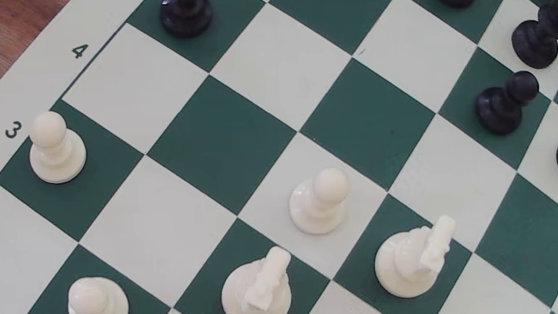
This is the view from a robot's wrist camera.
What's the z-distance of pixel (15, 252) from the camera?
Answer:
It's roughly 23.3 centimetres from the lens.
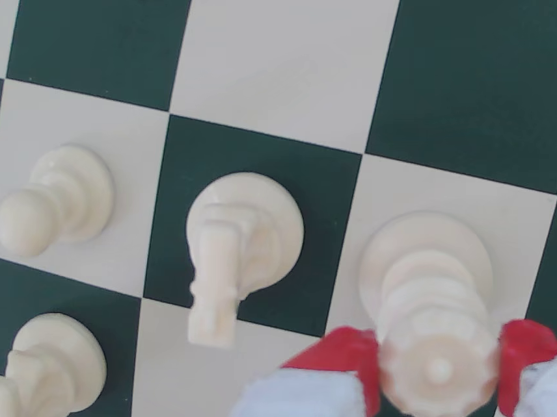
What's the z-distance of pixel (166, 292) from the camera?
Answer:
It's roughly 15.4 centimetres from the lens.
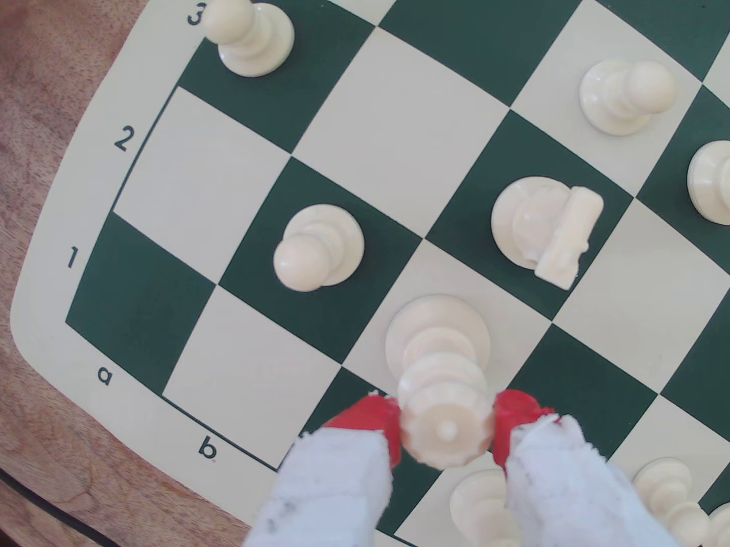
What's the z-distance of pixel (139, 213) from the camera?
Answer:
It's roughly 14.7 centimetres from the lens.
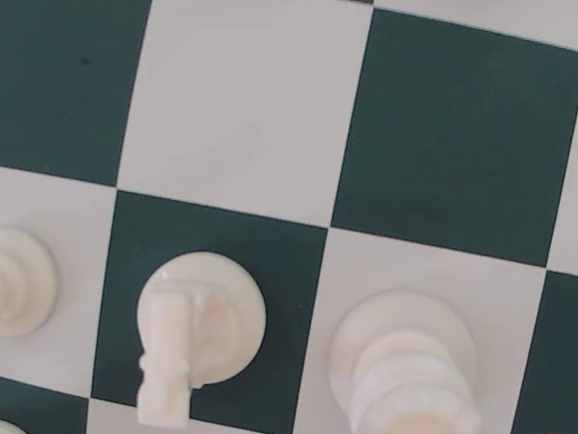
What's the z-distance of pixel (441, 248) from the camera?
Answer:
It's roughly 15.8 centimetres from the lens.
